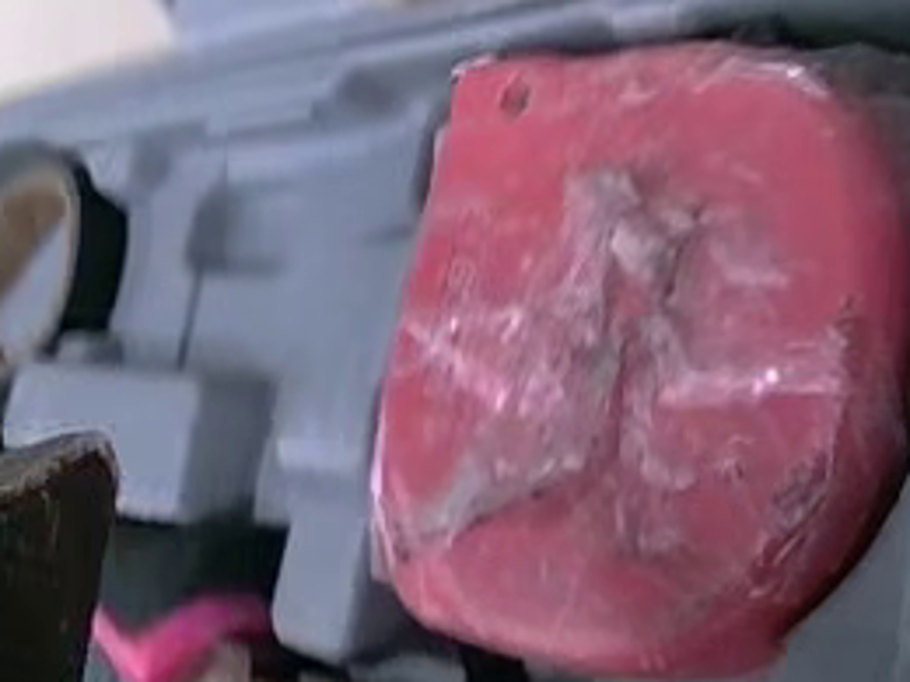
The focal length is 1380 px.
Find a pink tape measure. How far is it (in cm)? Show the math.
Location: (645, 365)
Endpoints: (620, 676), (683, 43)
Span in the image = sqrt((683 - 620)^2 + (676 - 43)^2) = 636 px
Physical span: about 5.4 cm
Distance = focal length * physical span / span in the image = 1380 * 5.4 / 636 = 11.7 cm
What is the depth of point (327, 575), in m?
0.15
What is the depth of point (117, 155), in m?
0.21
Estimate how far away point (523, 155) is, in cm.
13.1
